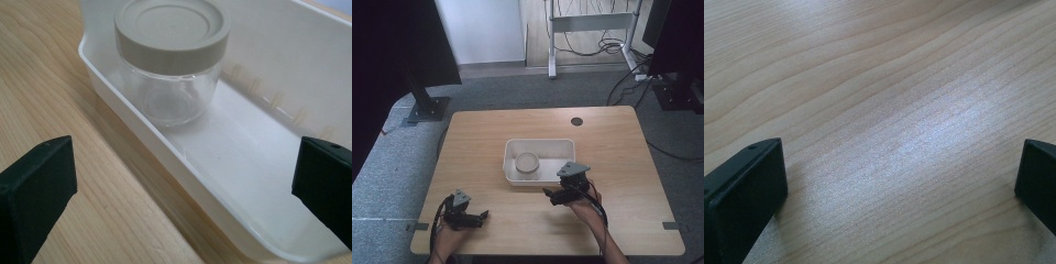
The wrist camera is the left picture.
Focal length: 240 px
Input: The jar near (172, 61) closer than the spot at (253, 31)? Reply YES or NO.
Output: YES
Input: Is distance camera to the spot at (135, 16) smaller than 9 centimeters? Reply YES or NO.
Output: NO
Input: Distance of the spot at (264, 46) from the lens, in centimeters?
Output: Approximately 21.8 centimeters.
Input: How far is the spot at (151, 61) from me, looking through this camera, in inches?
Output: Close to 5.7 inches.
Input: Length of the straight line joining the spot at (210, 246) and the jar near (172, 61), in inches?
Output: Around 4.9 inches.
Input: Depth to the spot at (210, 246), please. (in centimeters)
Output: 16.1 centimeters, roughly.
